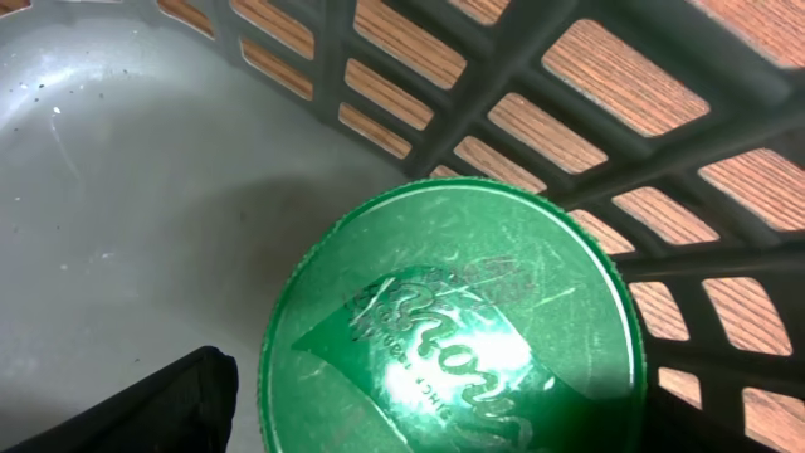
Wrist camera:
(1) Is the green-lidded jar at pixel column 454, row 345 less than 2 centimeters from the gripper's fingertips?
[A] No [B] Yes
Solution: A
